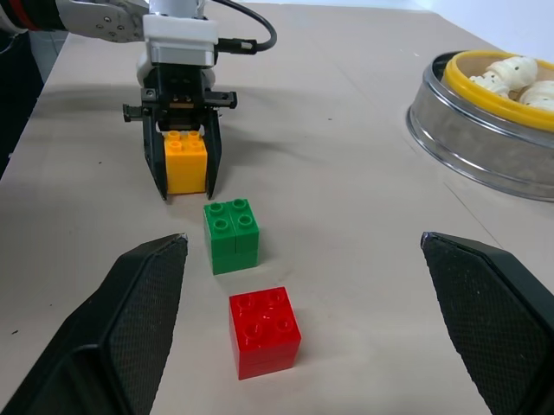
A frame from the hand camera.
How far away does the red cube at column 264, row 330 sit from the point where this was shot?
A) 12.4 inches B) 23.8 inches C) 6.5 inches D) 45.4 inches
C
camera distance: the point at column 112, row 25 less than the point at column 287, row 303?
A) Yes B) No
B
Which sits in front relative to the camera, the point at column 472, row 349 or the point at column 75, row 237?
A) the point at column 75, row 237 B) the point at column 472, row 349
B
